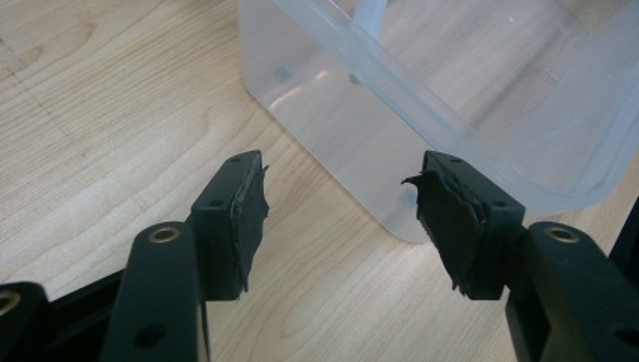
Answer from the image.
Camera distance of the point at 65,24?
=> The camera is 20.8 cm from the point at 65,24.
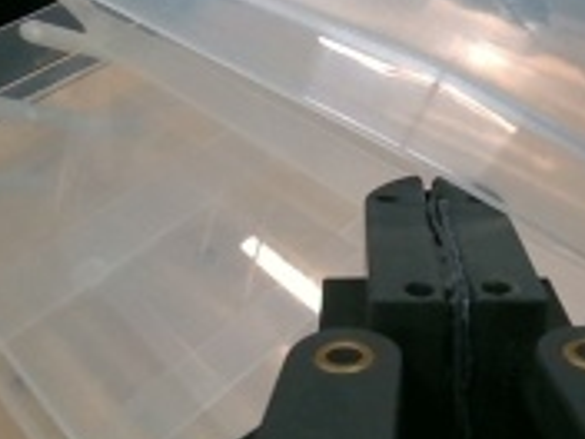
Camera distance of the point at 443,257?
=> The camera is 9.1 cm from the point at 443,257.
